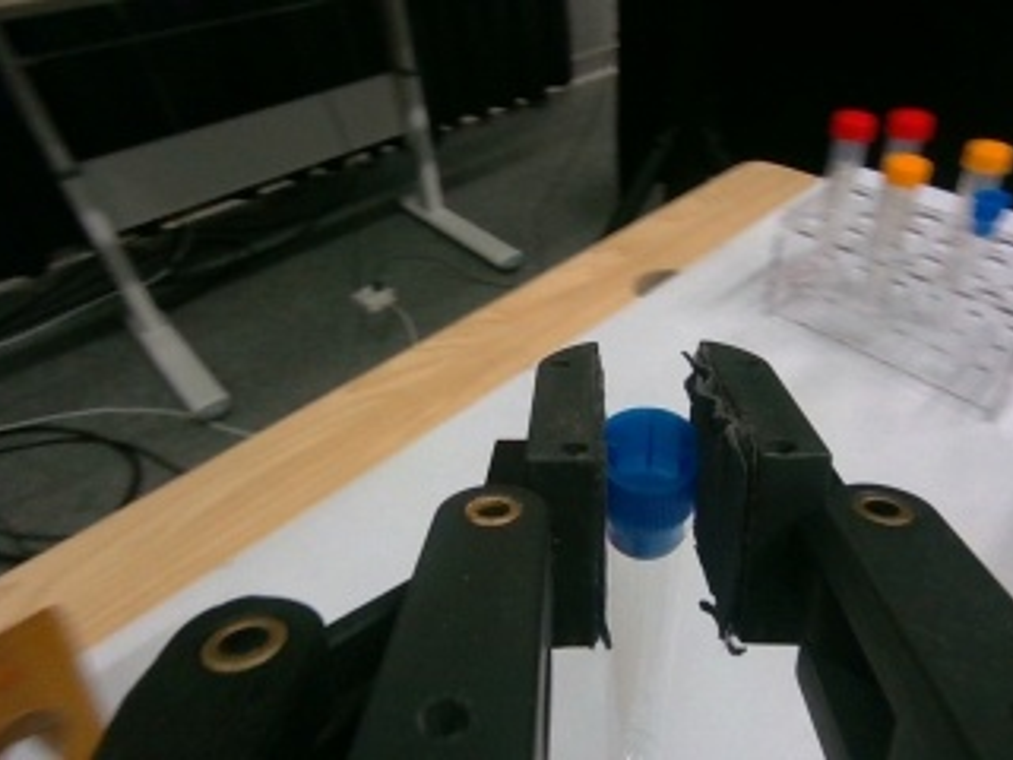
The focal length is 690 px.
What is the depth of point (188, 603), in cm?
31.5
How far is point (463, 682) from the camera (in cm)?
5.1
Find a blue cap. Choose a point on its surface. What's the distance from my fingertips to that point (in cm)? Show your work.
Where the fingertips would meet: pixel (640, 426), depth ≈ 11.4 cm
Blue cap: pixel (647, 479), depth ≈ 9.1 cm
Ahead = object depth - fingertip depth = 9.1 - 11.4 = -2.3 cm
Right of the fingertips ≈ -0.1 cm
Down from the fingertips ≈ 0.6 cm
Distance = √(ahead² + right² + down²) = √((-2.3)² + (-0.1)² + 0.6²) = 2.4 cm
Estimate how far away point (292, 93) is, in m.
1.844
